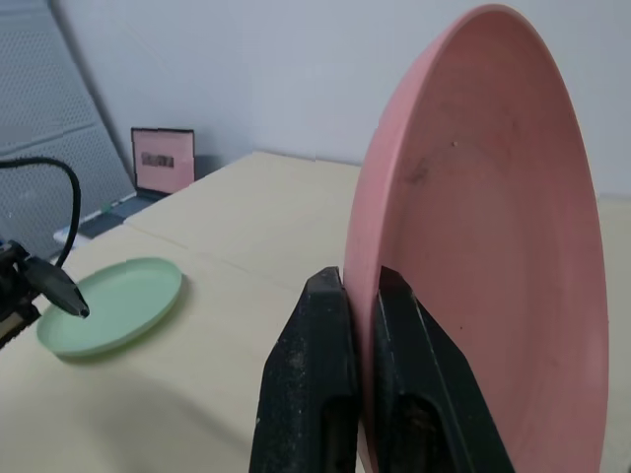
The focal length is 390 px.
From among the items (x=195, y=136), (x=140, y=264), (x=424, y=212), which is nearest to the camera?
(x=424, y=212)

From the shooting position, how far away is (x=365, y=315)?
0.237ft

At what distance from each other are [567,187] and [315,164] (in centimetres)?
65.0

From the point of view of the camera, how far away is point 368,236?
7.5cm

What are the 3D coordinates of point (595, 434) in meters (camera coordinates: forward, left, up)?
(0.165, -0.122, -0.085)

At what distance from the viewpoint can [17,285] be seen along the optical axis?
228mm

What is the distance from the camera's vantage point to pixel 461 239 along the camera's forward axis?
0.15m

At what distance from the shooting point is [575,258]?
187 mm

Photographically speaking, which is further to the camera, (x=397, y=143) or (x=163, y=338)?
(x=163, y=338)

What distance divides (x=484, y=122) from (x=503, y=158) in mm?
22

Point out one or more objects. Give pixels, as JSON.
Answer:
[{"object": "green plate", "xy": [109, 304]}]

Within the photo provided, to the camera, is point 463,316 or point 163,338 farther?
point 163,338

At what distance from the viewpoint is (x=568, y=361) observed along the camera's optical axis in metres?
0.18

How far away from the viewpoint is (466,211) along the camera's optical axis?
5.83 inches

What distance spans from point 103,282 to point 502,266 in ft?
1.80

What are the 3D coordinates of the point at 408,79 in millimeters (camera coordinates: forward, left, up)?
(85, -22, 35)

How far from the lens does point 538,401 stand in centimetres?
16.8

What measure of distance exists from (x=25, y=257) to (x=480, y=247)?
252 millimetres
